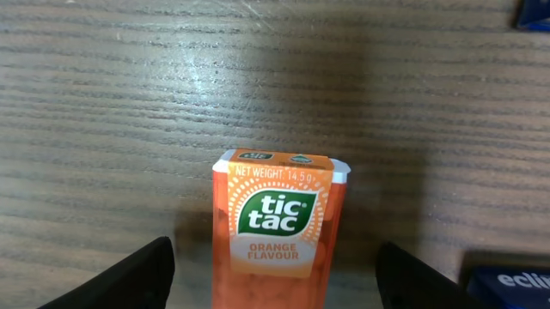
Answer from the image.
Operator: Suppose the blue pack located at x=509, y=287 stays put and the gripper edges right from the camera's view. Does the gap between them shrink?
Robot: yes
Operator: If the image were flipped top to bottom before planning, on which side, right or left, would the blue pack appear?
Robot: right
